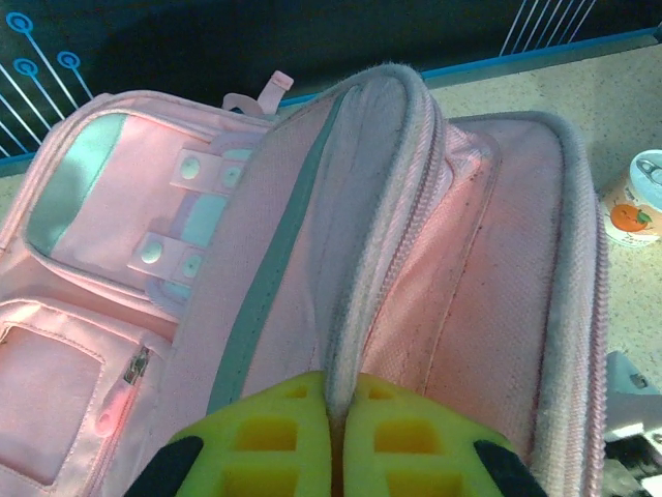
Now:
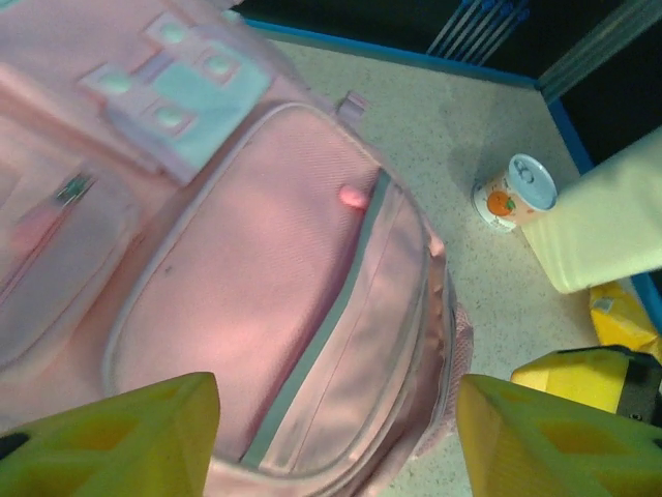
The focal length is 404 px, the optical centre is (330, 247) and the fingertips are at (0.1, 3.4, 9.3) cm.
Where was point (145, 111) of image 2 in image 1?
[175, 269]
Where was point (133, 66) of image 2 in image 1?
[167, 224]
